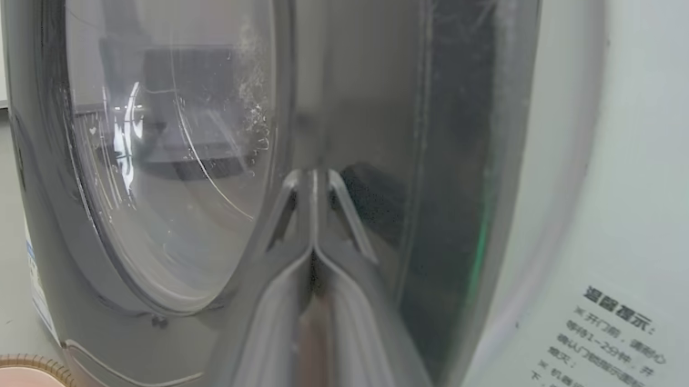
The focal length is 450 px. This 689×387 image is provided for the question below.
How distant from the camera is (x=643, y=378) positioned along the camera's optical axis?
0.478 ft

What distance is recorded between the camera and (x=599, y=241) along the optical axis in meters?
0.15

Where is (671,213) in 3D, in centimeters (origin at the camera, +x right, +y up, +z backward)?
(9.5, -0.6, -13.8)

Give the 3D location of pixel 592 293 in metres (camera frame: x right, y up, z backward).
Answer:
(0.082, -0.033, -0.157)

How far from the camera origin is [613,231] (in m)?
0.15

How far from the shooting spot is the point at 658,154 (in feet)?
0.46

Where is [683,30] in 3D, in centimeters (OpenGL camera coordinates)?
(9.5, 4.6, -13.1)

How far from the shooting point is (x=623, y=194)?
149 mm

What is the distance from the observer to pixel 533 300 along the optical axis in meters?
0.17

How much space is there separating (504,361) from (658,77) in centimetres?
11.2

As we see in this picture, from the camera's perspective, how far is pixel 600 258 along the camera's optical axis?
6.10 inches

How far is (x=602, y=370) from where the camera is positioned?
6.09 inches

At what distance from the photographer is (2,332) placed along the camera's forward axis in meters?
0.54
